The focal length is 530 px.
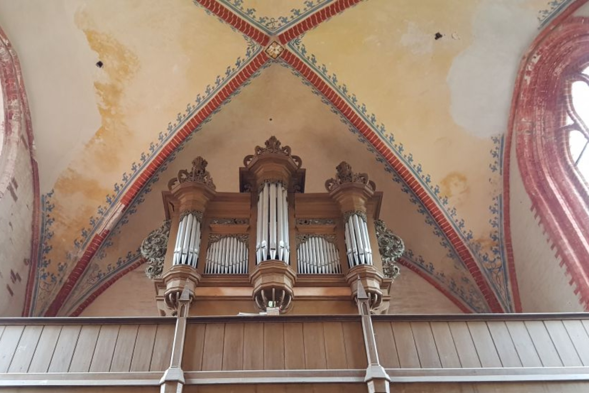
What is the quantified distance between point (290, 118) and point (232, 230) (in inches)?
119

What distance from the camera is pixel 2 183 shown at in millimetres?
8023

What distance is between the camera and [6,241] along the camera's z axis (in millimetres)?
8195

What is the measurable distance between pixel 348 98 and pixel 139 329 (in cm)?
583

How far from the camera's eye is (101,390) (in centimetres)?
495

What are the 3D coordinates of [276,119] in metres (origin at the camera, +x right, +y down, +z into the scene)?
(-0.35, -1.49, 10.27)

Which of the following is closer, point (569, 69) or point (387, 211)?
point (569, 69)

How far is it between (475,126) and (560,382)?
5339 millimetres

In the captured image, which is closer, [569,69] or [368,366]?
[368,366]

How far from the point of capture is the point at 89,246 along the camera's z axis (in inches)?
371

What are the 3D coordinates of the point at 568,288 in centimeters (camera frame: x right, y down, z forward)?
(385, 129, 744)

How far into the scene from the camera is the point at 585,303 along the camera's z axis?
23.0ft

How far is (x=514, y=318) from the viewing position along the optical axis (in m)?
5.59

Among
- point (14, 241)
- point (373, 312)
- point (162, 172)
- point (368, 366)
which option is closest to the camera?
point (368, 366)

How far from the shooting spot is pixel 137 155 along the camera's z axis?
377 inches

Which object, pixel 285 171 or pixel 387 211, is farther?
pixel 387 211

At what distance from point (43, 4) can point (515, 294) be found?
28.9 feet

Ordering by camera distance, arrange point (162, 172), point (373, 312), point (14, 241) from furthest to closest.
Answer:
point (162, 172), point (14, 241), point (373, 312)

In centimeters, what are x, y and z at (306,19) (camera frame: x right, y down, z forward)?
(21, -302, 905)

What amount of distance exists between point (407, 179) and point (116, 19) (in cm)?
568

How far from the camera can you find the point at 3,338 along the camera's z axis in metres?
5.40

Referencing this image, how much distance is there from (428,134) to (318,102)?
2.10m

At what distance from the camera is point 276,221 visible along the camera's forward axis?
7.93 meters
